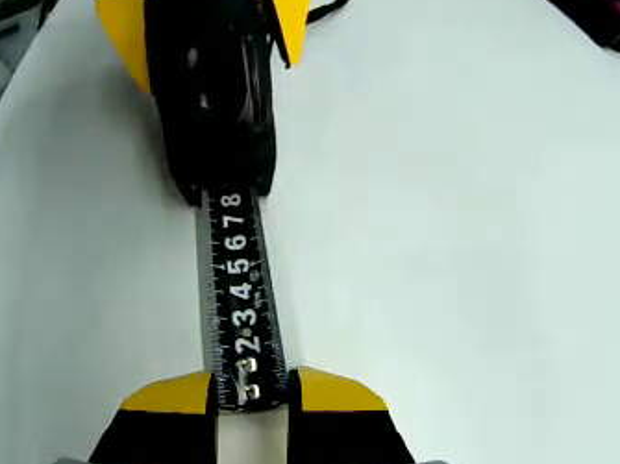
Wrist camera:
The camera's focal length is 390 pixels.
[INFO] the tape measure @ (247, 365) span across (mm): 24
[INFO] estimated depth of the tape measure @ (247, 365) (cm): 11
